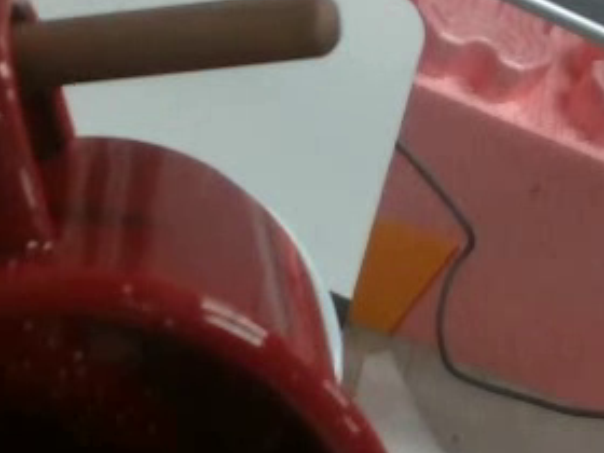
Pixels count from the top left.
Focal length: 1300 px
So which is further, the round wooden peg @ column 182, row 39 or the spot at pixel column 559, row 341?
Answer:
the spot at pixel column 559, row 341
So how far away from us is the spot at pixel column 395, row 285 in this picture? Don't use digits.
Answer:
forty-seven inches
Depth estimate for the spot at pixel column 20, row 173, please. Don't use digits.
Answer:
seven inches
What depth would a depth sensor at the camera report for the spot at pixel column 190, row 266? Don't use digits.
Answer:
seven inches
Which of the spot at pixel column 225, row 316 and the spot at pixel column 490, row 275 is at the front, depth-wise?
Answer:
the spot at pixel column 225, row 316
